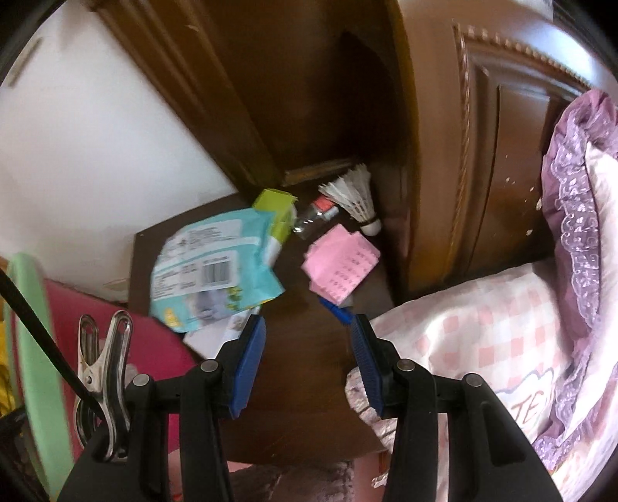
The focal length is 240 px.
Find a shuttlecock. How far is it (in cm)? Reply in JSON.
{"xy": [348, 190], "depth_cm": 26.1}
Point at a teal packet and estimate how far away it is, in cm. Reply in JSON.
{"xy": [211, 272], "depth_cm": 25.3}
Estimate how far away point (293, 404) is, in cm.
25.3
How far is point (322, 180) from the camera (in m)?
0.314
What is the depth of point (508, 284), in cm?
18.2
